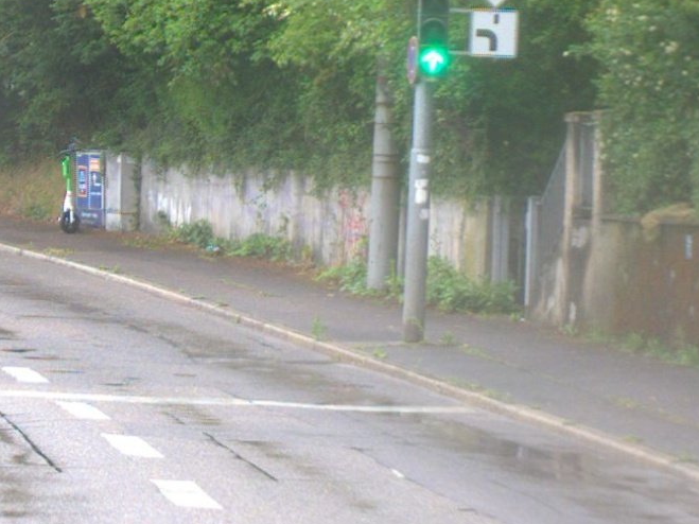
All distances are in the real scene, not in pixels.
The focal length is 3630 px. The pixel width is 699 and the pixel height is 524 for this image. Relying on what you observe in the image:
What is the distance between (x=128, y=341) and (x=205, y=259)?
12.8 meters

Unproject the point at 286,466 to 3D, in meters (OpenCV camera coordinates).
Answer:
(-0.39, 1.28, 23.00)

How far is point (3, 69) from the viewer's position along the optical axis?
192ft

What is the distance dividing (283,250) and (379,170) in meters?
4.34

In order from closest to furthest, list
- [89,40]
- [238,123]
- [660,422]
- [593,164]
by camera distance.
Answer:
[660,422], [593,164], [238,123], [89,40]

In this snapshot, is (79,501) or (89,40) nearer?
(79,501)

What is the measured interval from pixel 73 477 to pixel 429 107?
1888 centimetres

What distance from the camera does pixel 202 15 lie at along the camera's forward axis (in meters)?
44.2

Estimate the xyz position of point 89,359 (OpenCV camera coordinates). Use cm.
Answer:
(-240, 89, 3347)

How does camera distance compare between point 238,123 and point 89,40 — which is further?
point 89,40

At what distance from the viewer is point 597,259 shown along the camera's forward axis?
113 ft

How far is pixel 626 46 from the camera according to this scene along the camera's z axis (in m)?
33.0

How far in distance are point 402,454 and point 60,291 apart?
1944 cm

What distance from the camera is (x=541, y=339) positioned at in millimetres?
35500

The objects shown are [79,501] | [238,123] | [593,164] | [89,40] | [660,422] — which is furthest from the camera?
[89,40]

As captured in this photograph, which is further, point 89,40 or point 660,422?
point 89,40

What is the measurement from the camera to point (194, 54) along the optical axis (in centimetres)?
4468

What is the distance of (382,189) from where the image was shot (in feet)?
138

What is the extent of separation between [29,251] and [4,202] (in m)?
8.82

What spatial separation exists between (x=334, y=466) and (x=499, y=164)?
14.7 metres

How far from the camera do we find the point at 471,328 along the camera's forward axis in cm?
3697

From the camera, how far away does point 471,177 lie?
38.3 metres

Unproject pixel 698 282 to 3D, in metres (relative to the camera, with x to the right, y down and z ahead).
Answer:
(2.99, 0.18, 31.45)
